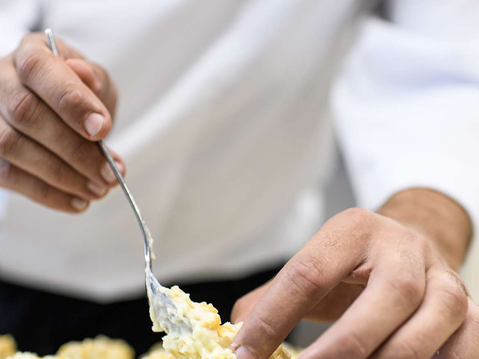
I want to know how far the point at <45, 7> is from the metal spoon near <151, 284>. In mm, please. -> Approximately 338 millimetres.
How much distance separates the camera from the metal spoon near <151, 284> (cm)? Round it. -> Estimated at 55 centimetres.
